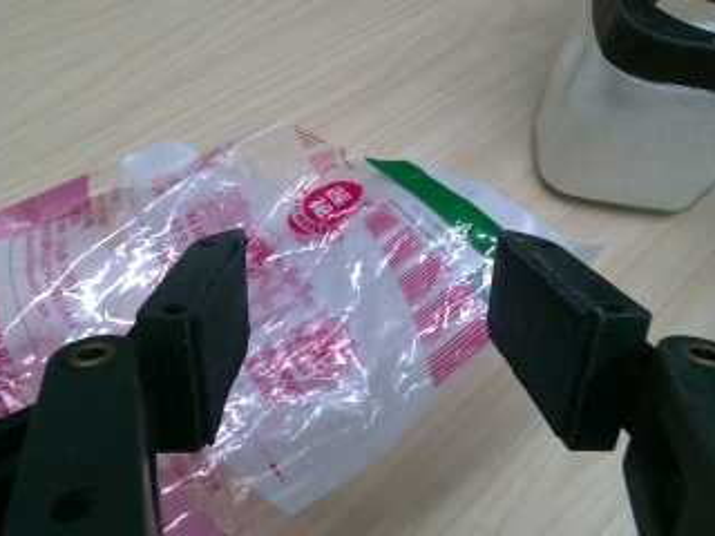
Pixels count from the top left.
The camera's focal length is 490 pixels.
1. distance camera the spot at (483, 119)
0.256 metres.
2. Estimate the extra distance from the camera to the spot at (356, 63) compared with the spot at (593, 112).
0.083 metres.
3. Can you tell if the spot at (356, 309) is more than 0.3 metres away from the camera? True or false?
False.
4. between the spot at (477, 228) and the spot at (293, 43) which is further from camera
The spot at (293, 43).
